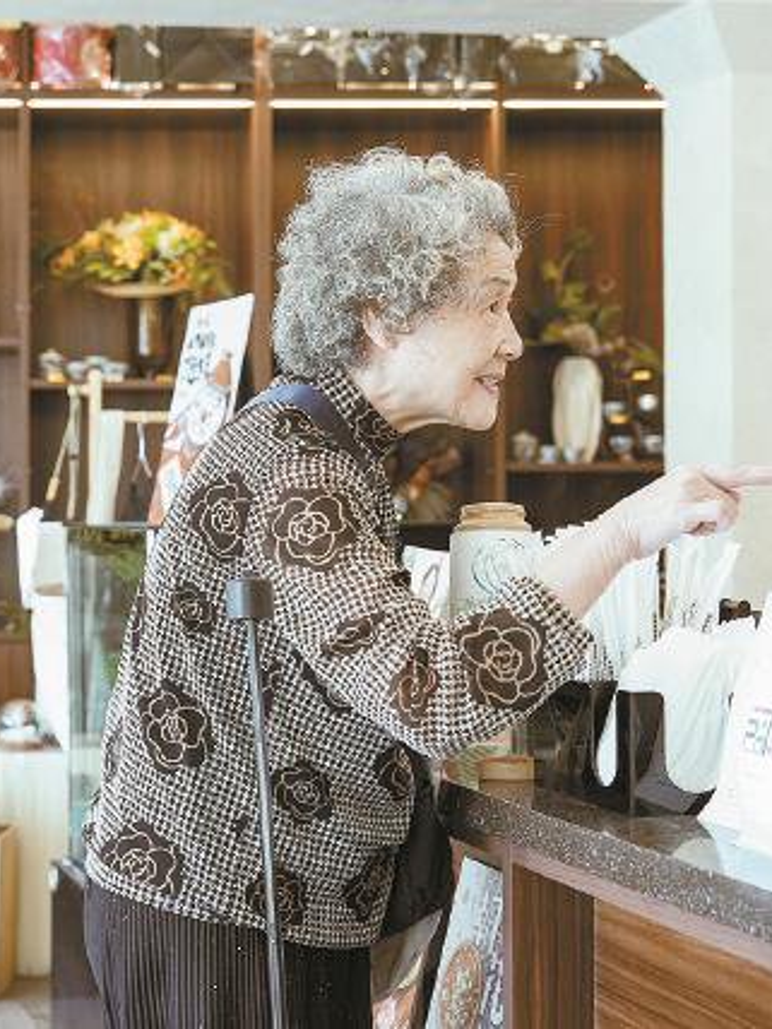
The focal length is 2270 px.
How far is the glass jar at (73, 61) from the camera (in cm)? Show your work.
Edge pixels: (32, 57), (112, 57)
Actual size ~ 24.7 cm
Size in pixels = 112 - 32 = 80 px
Depth = focal length * actual size / size in pixels = 2270 * 24.7 / 80 = 700.9 cm
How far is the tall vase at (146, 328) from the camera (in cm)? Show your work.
Edge pixels: (146, 281), (146, 375)
Actual size ~ 29.0 cm
Size in pixels = 375 - 281 = 94 px
Depth = focal length * actual size / size in pixels = 2270 * 29.0 / 94 = 700.3 cm
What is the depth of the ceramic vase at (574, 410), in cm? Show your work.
Edge pixels: (577, 355), (577, 464)
Actual size ~ 33.9 cm
Size in pixels = 464 - 355 = 109 px
Depth = focal length * actual size / size in pixels = 2270 * 33.9 / 109 = 706.0 cm
